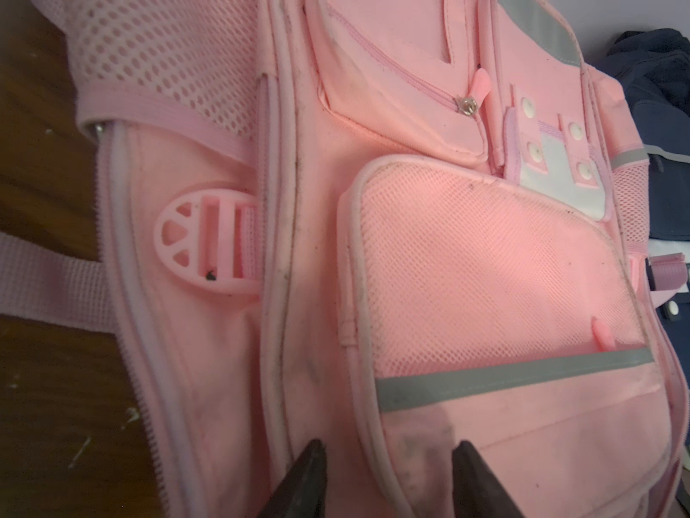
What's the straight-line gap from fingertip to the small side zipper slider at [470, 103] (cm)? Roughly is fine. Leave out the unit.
15

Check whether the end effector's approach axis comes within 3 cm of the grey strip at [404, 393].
yep

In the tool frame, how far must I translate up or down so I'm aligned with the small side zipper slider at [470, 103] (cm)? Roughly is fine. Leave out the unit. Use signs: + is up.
9

